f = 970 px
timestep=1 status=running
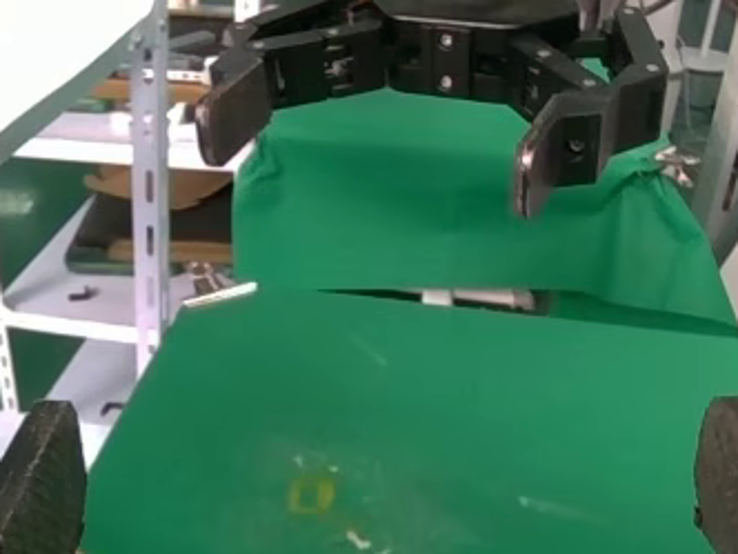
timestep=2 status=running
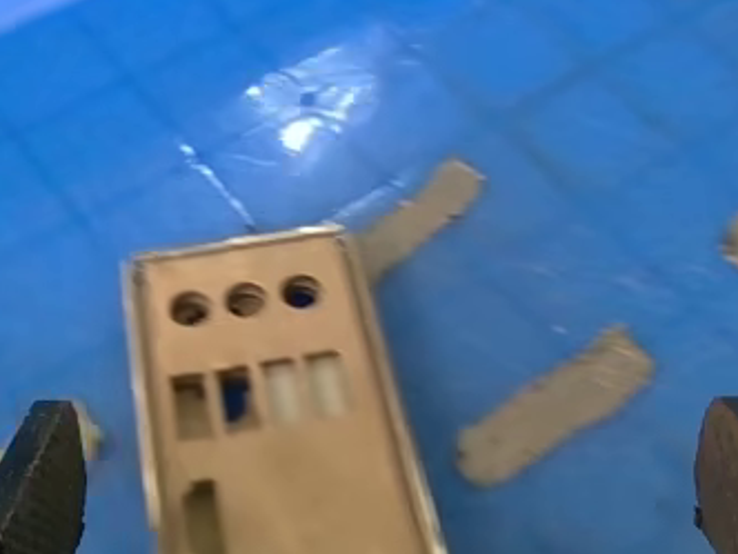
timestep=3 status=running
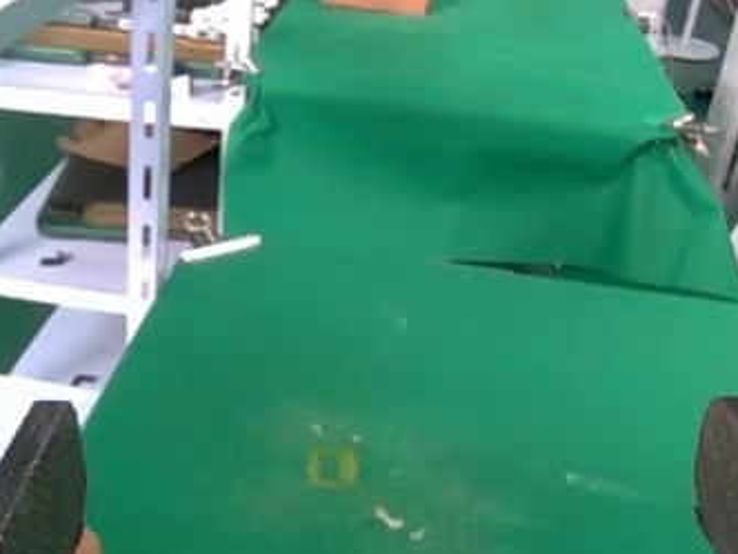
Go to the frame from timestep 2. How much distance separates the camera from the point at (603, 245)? 20.7 cm.
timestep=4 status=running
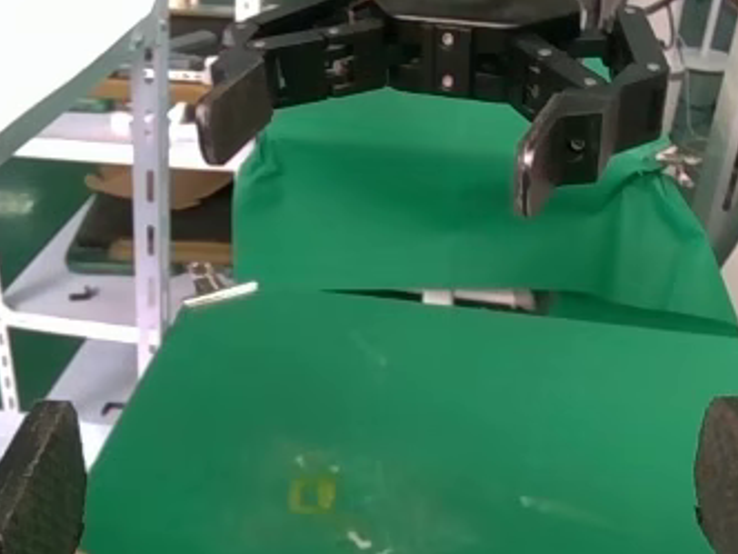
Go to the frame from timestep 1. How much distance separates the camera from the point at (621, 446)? 75.4 cm.
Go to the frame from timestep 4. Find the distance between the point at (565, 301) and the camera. 142.2 cm.
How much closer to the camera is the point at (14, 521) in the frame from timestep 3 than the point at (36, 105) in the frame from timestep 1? 41.5 cm.
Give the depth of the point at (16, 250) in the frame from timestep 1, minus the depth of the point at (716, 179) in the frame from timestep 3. 52.3 cm.
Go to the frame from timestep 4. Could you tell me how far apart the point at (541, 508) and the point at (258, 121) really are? 44.2 cm.
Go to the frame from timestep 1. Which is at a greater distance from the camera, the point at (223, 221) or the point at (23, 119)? The point at (223, 221).
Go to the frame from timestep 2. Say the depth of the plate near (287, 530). 15.5 cm.
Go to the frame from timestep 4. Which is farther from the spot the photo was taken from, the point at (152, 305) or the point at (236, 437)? The point at (152, 305).
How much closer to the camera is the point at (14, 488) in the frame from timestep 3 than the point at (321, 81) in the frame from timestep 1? 23.2 cm.
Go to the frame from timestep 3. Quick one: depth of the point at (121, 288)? 154.3 cm.
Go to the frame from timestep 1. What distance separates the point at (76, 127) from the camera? 153.2 cm.
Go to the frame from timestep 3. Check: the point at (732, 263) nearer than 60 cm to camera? No.
